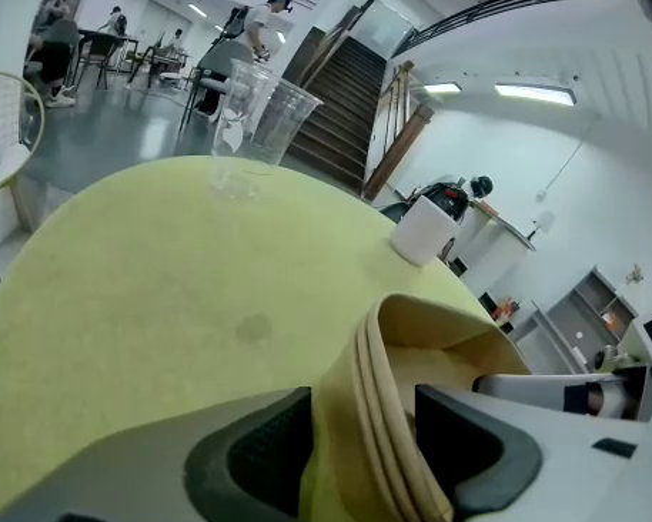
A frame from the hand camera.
Estimate how far pixel 231,207 lies from pixel 334,173 in the physical scene. about 251.0 centimetres
From this vantage point, how far off is pixel 334,173? about 251.0 centimetres
What distance separates pixel 234,304 from pixel 335,120? about 329.3 centimetres
For this image, determine the depth of pixel 335,120. about 276.0 centimetres
how much farther is pixel 231,207 compared to pixel 234,304 about 8.2 centimetres
what depth is pixel 311,274 at about 18.8 centimetres
I need the actual distance from pixel 311,274 to pixel 391,258, not the on-screen one. about 15.9 centimetres
Say whether pixel 391,258 is located less than 70 centimetres from the camera that shot this. (yes/no) yes
